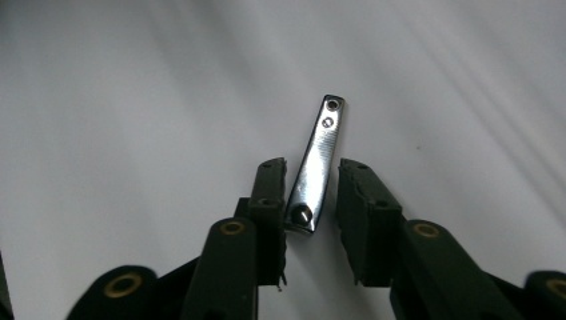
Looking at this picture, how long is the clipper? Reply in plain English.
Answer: The longest visible dimension of the clipper is 57 mm.
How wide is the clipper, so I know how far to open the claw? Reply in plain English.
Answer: For the clipper, the width is 11 mm.
